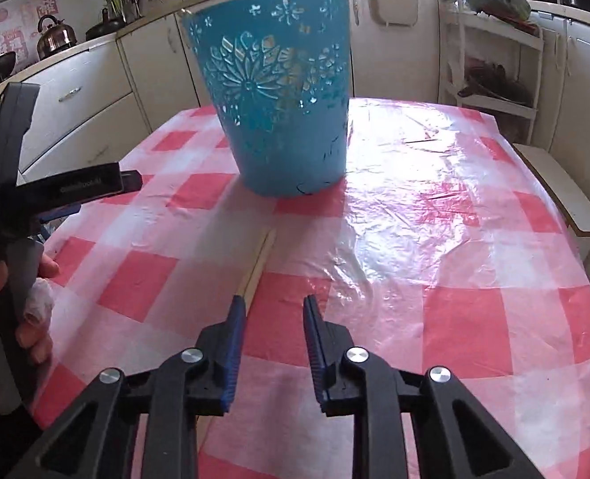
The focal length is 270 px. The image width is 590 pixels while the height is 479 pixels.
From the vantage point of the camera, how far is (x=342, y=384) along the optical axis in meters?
0.071

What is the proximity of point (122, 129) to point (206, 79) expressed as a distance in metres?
1.323

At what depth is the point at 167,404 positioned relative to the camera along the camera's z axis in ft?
0.178

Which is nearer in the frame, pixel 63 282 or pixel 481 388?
pixel 481 388

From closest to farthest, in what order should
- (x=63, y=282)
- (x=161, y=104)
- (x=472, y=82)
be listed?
(x=63, y=282)
(x=472, y=82)
(x=161, y=104)

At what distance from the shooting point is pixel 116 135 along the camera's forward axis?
1074mm

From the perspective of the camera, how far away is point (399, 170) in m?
0.235

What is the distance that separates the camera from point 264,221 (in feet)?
0.675

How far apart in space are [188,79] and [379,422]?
1404mm

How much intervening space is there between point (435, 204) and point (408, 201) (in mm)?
23

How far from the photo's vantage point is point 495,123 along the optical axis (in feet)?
1.008

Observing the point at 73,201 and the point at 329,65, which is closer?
the point at 73,201

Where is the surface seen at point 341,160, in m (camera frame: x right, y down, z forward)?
(0.040, -0.066, 0.221)

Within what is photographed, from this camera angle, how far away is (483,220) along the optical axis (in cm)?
17.7

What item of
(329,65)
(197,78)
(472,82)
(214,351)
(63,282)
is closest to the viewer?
(214,351)

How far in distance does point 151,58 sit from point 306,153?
1.346 m

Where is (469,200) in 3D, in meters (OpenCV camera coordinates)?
(0.147, -0.032, 0.195)

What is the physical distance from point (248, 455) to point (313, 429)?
3.2cm

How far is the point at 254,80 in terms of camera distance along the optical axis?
0.148m

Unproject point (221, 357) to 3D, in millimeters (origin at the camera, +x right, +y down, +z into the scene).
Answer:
(-23, 38, 78)

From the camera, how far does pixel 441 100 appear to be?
2.967ft

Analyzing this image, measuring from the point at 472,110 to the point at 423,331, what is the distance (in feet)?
1.270
